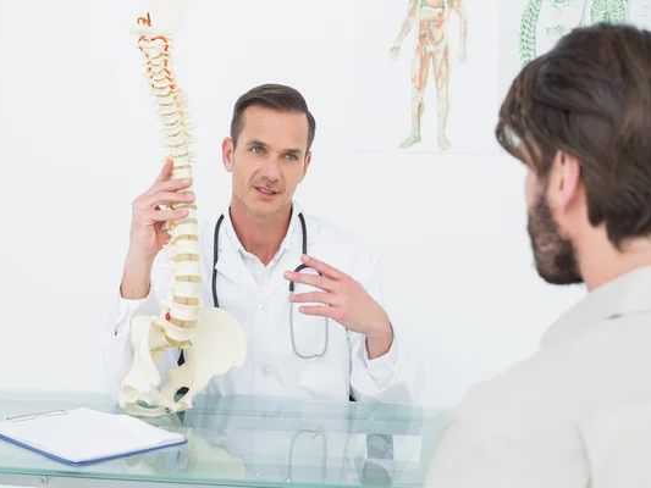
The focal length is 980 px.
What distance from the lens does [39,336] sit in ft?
13.6

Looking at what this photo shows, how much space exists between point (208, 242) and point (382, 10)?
4.90ft

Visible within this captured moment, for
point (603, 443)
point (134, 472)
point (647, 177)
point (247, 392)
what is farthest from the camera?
point (247, 392)

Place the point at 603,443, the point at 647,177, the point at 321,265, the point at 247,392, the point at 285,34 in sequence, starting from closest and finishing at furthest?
1. the point at 603,443
2. the point at 647,177
3. the point at 321,265
4. the point at 247,392
5. the point at 285,34

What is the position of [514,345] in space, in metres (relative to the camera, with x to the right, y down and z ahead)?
(0.76, 0.41, 3.97)

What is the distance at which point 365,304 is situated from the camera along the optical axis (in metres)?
2.27

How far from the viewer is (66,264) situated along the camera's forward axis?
408 centimetres

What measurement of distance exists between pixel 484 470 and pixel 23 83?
349 cm

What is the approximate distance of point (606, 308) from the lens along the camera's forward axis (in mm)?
1073

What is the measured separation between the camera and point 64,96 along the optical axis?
13.3ft

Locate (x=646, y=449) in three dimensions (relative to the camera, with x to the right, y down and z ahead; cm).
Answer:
(32, 21, 99)

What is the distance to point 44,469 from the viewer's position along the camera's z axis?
1.64 m

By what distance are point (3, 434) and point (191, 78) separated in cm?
233

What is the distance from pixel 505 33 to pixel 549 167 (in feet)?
9.28

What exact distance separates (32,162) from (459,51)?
5.95 ft

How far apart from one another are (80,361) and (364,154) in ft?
4.82

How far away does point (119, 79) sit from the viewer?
4.01 meters

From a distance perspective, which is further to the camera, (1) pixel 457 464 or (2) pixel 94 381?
(2) pixel 94 381

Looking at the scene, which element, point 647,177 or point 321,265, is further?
point 321,265

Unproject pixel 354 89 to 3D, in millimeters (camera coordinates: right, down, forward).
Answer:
(116, -612, 3897)

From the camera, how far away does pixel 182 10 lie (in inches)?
85.4

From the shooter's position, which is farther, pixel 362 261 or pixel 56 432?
pixel 362 261

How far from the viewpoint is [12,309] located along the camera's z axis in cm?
415
